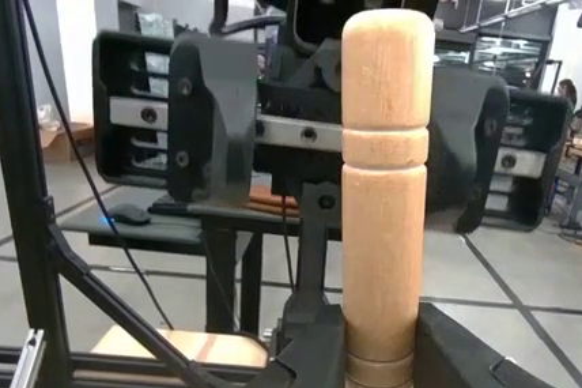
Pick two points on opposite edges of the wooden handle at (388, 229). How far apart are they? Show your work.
Actual span ≈ 1.6 cm
Endpoints: (343, 229), (422, 229)
Span in pixels = 422 - 343 = 79 px
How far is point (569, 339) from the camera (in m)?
2.703
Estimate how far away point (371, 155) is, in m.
0.082
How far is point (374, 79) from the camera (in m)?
0.078
